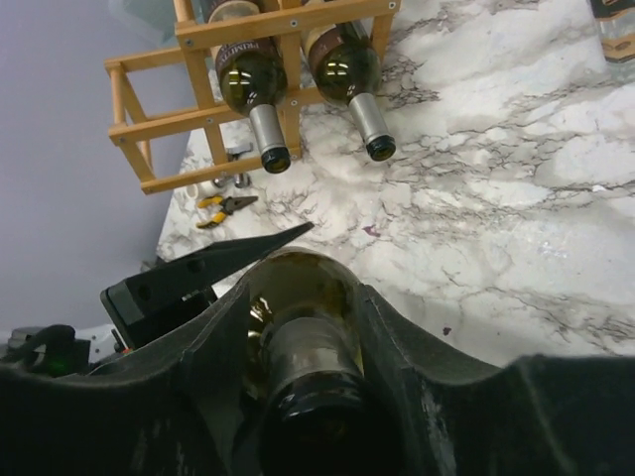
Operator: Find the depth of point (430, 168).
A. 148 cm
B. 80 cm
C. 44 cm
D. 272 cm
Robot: C. 44 cm
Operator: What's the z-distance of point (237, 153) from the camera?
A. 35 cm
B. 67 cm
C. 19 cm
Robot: B. 67 cm
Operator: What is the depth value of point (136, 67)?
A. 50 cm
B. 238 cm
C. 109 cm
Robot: A. 50 cm
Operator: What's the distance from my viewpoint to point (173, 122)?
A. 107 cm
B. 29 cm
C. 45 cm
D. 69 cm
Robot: C. 45 cm
